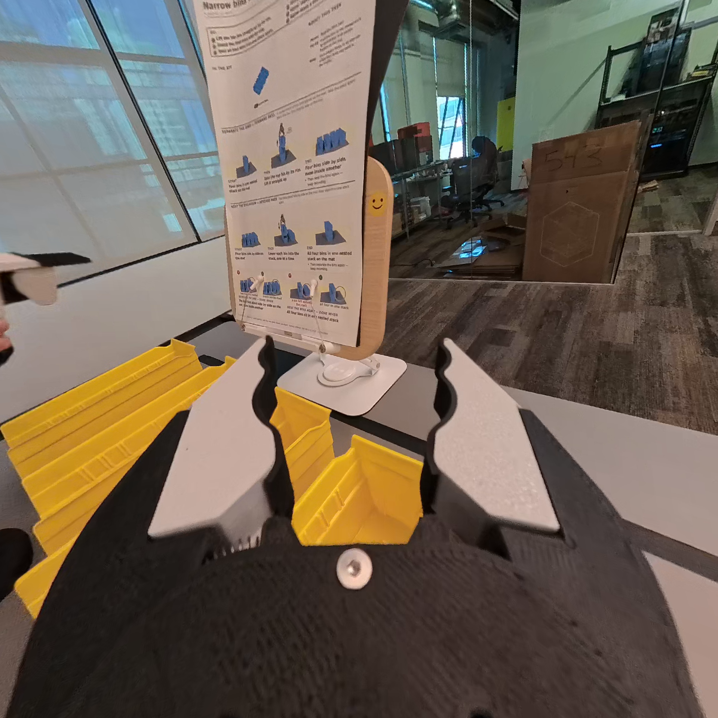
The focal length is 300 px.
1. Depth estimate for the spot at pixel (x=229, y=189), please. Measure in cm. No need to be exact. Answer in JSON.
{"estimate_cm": 48}
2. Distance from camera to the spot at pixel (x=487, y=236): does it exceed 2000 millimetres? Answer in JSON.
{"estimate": true}
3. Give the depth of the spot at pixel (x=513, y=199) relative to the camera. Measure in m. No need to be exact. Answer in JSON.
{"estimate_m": 4.91}
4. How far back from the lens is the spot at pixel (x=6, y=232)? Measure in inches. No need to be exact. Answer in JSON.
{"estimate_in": 80}
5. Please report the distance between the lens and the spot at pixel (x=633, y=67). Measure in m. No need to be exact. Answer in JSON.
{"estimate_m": 3.92}
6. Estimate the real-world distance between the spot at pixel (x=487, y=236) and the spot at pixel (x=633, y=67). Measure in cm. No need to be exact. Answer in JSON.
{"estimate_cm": 341}
